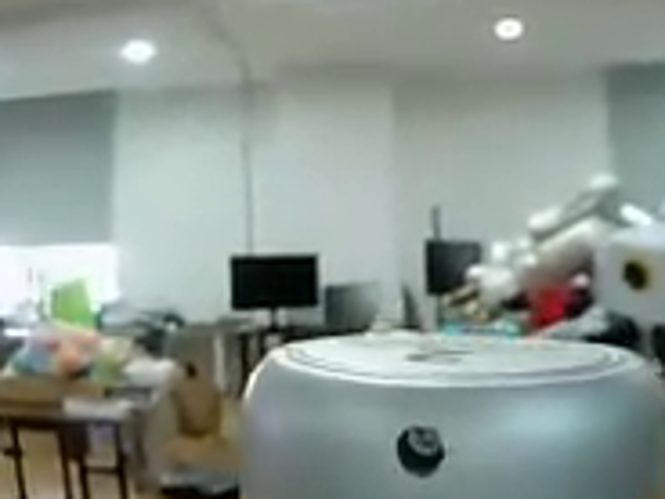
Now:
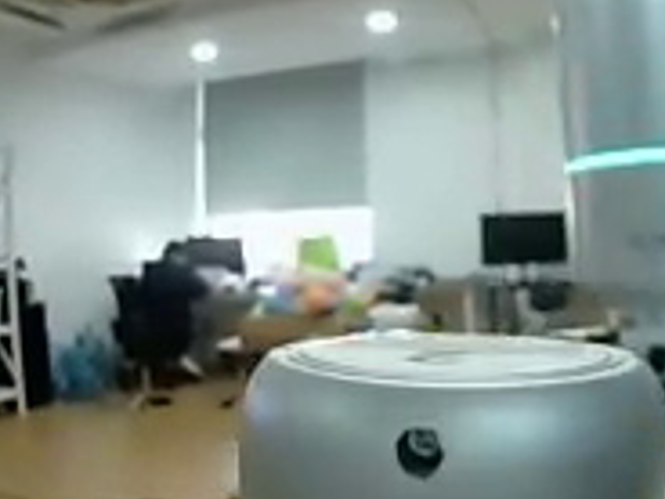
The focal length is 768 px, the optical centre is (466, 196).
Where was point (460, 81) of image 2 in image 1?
[213, 116]
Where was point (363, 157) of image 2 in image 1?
[110, 192]
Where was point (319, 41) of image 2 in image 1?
[74, 68]
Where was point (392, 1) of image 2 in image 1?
[150, 30]
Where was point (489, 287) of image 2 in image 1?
[239, 333]
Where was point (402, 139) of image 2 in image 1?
[152, 174]
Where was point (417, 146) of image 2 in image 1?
[166, 182]
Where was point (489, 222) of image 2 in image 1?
[238, 264]
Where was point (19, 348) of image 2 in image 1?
out of view
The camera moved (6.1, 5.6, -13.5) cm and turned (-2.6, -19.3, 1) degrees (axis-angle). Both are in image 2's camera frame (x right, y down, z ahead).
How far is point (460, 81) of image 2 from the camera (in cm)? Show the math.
Match in image 1: (213, 116)
Lens distortion: too large to triangulate
Estimated depth ≈ 532.3 cm
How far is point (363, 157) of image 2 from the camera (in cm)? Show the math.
Match in image 1: (110, 192)
Lens distortion: too large to triangulate
Estimated depth ≈ 543.0 cm
